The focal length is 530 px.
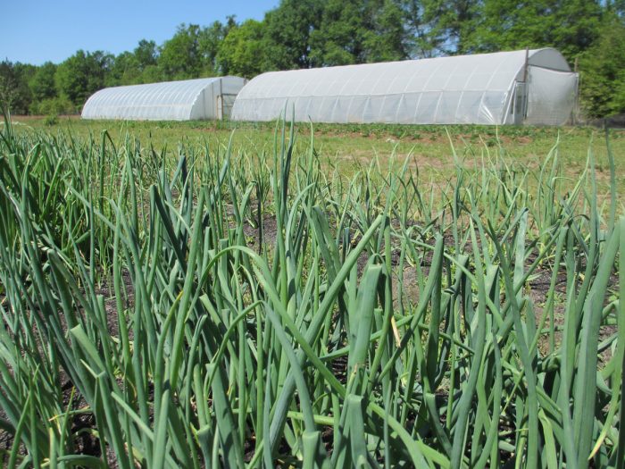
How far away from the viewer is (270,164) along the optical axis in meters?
4.47

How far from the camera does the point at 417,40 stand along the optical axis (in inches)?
1254

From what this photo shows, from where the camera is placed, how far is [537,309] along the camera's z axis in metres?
1.78

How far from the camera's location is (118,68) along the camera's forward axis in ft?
170

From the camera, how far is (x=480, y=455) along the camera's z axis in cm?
65

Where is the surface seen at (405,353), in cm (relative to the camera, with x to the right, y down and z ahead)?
(16, 20, 88)

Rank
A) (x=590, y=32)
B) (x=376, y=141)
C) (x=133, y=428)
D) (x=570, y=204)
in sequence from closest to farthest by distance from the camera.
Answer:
(x=133, y=428) < (x=570, y=204) < (x=376, y=141) < (x=590, y=32)

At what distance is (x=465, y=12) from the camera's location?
31.1m

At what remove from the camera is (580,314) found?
64 centimetres

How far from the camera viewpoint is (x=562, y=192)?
4.00 metres

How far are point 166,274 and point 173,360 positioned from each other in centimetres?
39

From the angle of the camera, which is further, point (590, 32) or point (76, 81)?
point (76, 81)

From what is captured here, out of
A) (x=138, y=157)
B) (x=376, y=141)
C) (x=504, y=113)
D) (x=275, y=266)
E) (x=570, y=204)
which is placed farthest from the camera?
(x=504, y=113)

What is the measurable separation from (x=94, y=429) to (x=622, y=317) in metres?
0.79

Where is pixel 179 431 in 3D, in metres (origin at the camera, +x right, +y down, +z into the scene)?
(-0.15, 0.22, 0.60)

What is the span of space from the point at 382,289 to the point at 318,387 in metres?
0.18

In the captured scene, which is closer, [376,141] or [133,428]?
[133,428]

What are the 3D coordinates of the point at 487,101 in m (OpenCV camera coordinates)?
(4.28, -3.26, 12.90)

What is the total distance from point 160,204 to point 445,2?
1366 inches

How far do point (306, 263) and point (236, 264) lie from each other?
3.54 feet

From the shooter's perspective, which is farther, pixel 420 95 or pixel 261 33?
pixel 261 33

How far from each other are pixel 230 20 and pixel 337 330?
50263 mm

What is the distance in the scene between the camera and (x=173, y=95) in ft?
64.8
